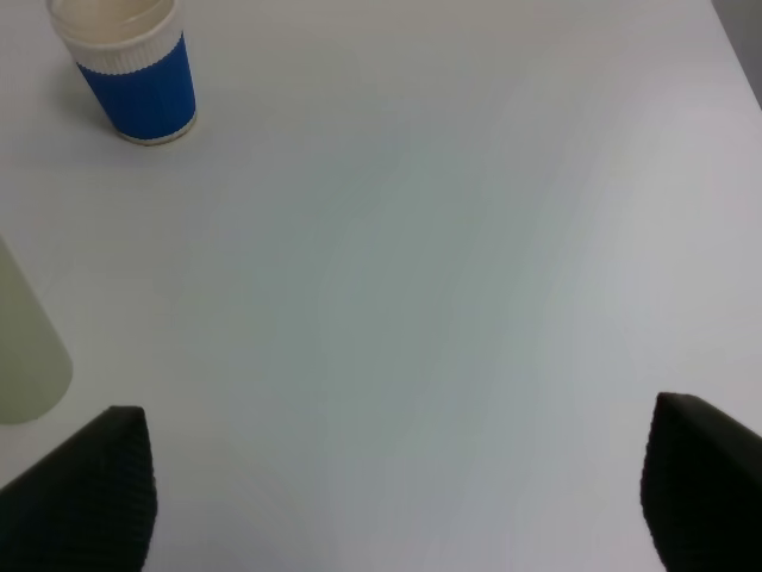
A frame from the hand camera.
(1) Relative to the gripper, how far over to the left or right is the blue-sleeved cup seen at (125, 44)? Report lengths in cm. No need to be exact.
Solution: left: 15
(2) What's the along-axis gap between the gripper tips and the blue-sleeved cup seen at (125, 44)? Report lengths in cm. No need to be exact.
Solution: 33
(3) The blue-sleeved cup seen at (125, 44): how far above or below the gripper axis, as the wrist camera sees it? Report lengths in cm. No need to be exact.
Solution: up: 5
